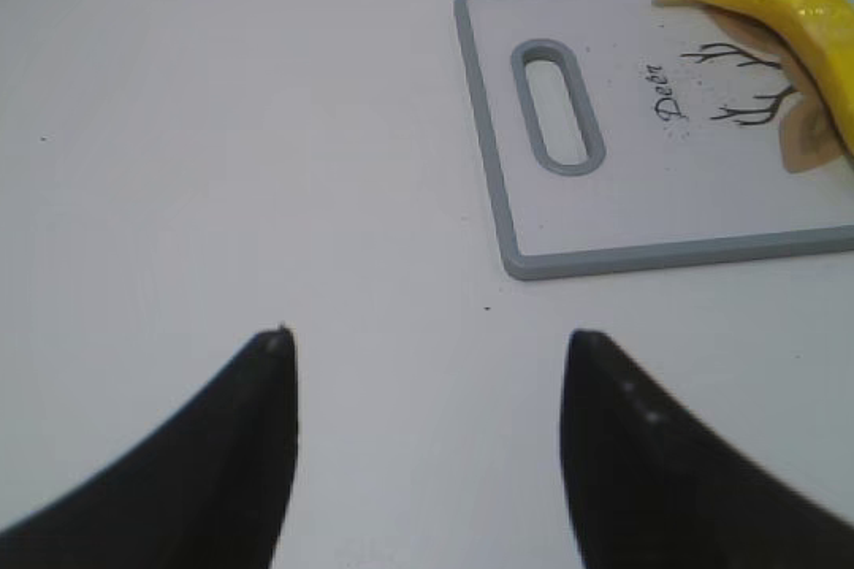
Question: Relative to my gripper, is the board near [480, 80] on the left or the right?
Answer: That's right.

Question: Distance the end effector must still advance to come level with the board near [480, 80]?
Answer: 36.5 centimeters or so.

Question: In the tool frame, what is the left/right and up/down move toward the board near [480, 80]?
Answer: You'd move 3.6 centimeters to the right and 3.4 centimeters down.

